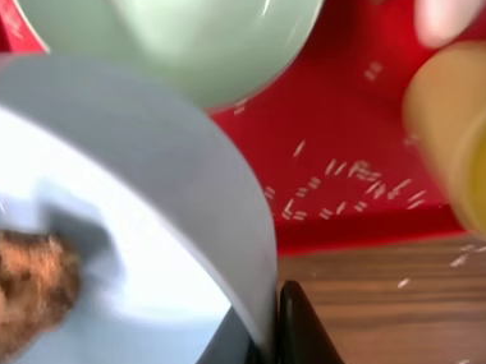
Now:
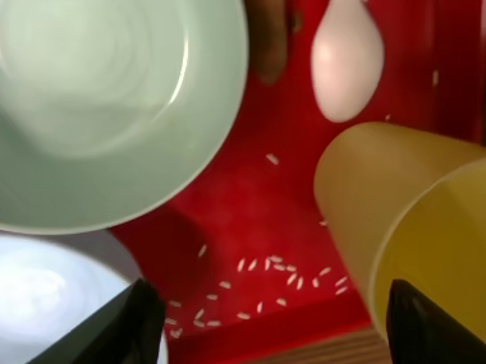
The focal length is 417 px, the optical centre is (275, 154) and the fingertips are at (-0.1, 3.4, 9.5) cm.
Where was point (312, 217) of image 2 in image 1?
[398, 134]
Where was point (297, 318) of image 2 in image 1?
[373, 222]
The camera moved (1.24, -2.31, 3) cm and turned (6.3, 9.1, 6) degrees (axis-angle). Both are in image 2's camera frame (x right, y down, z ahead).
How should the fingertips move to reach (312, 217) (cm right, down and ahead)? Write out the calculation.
Match in image 1: (398, 134)
Lens distortion: small
Without the rotation = (398, 134) rotated by (-6.3, -9.1, -6) degrees = (328, 171)
Shift in y = 171 - 217 = -46 px
Pixels from centre = 171 - 154 = 17 px
Depth = (focal length * move down - pixels from centre * move ahead) / shift = (417 * (-2.31) - 17 * 3) / (-46) = (-963.27 - 51) / (-46) = -1014.27 / (-46) = 22.0 cm
Right of the camera = (x - centre x) * depth / focal length = (312 - 275) * 22.0 / 417 = 2.0 cm
Down from the camera = (y - centre y) * depth / focal length = (217 - 154) * 22.0 / 417 = 3.3 cm
From the fingertips = (right, down, depth) - fingertips = (2.0, 3.3, 22.0) - (-0.1, 3.4, 9.5) = (2.1, -0.1, 12.5) cm
If I closed now, would that point be between the fingertips? no
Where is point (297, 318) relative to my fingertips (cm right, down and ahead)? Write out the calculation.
Match in image 1: (373, 222)
Lens distortion: small
Without the rotation = (373, 222) rotated by (-6.3, -9.1, -6) degrees = (315, 260)
Shift in y = 260 - 318 = -58 px
Pixels from centre = 260 - 154 = 106 px
Depth = (focal length * move down - pixels from centre * move ahead) / shift = (417 * (-2.31) - 106 * 3) / (-58) = (-963.27 - 318) / (-58) = -1281.27 / (-58) = 22.1 cm
Right of the camera = (x - centre x) * depth / focal length = (297 - 275) * 22.1 / 417 = 1.2 cm
Down from the camera = (y - centre y) * depth / focal length = (318 - 154) * 22.1 / 417 = 8.7 cm
From the fingertips = (right, down, depth) - fingertips = (1.2, 8.7, 22.1) - (-0.1, 3.4, 9.5) = (1.3, 5.3, 12.6) cm
If I closed now, would that point be between the fingertips? no
